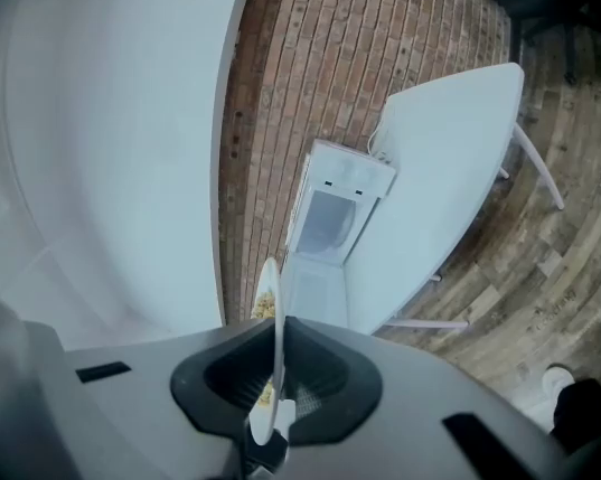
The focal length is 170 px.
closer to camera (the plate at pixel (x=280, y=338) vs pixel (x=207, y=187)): the plate at pixel (x=280, y=338)
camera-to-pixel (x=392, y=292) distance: 14.9 inches
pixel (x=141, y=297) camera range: 57.7 inches
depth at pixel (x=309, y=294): 23.0 inches
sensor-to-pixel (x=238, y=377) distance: 2.6 inches
